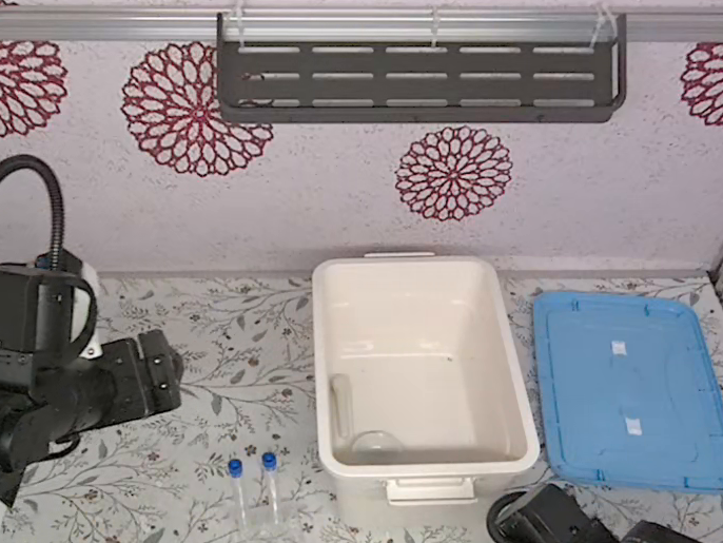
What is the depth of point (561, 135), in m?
1.103
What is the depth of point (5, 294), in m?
0.503
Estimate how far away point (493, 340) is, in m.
0.945
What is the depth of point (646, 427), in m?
1.057
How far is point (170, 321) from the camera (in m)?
1.195
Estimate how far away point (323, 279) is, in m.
1.013
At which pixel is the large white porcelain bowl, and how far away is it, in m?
(375, 445), 1.019 m
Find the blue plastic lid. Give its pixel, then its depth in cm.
(632, 395), 109.9 cm
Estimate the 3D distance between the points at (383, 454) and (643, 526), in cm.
43.6
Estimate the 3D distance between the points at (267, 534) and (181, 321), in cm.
38.5
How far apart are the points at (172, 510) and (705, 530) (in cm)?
66.1
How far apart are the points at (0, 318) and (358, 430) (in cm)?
62.3
